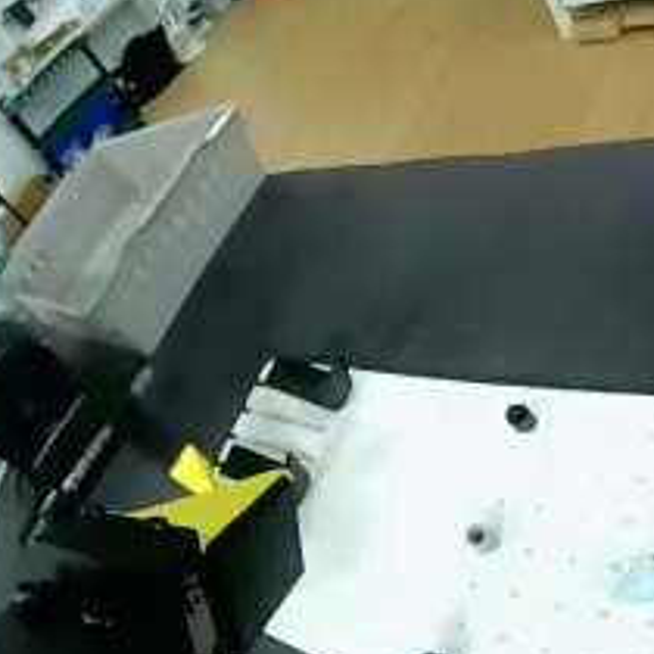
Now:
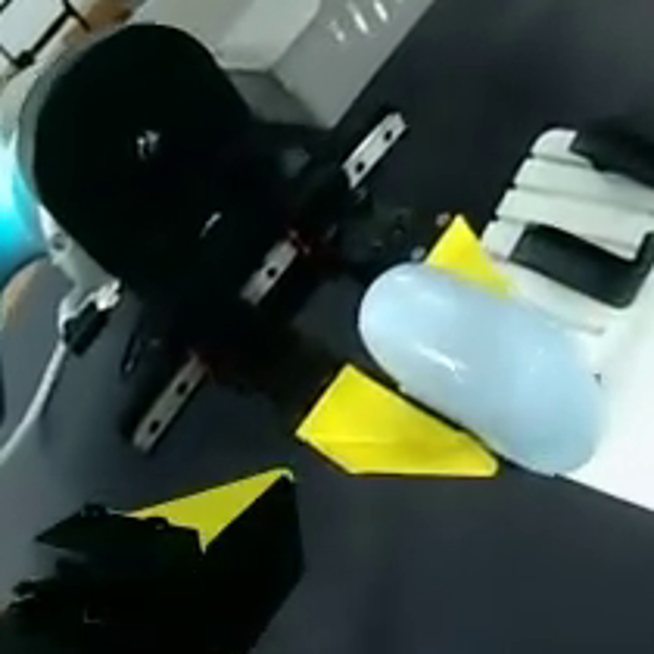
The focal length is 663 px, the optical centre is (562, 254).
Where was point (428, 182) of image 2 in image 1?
[197, 403]
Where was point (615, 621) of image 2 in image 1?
out of view
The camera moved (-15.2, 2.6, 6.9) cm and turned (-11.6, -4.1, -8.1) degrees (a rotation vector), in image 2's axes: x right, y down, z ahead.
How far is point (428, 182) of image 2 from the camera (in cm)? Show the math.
Same point in image 1: (197, 403)
Lens distortion: too large to triangulate
Depth ≈ 36.2 cm
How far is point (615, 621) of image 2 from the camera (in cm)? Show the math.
Same point in image 1: out of view, so can't triangulate
Depth ≈ 20.8 cm
